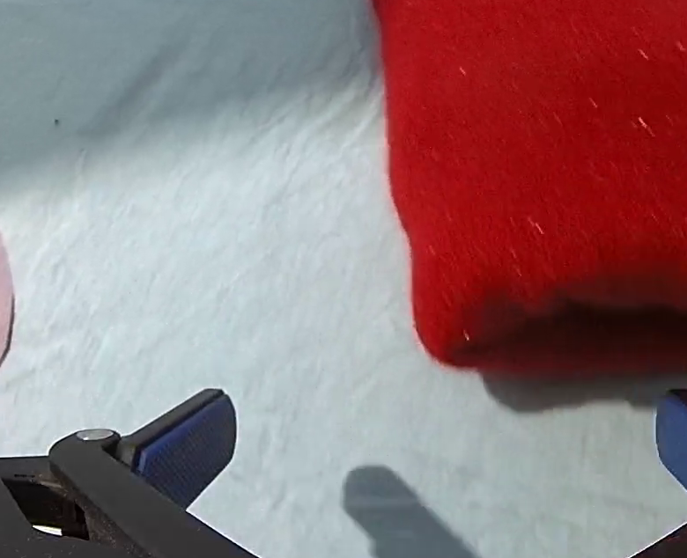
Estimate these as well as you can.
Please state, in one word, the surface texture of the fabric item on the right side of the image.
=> Fuzzy
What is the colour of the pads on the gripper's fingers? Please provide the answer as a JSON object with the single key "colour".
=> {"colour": "blue"}
What's the depth of the folded knit garment at column 625, row 129 in this frame (mm)?
=> 168
Estimate the camera's range to pixel column 385, row 16. Answer in mm.
=> 248
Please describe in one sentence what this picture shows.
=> The picture shows a fuzzy red fabric item lying on a pale, lightly wrinkled cloth, with the black and blue fingers of a gripper visible along the bottom and part of a pink object at the left edge.
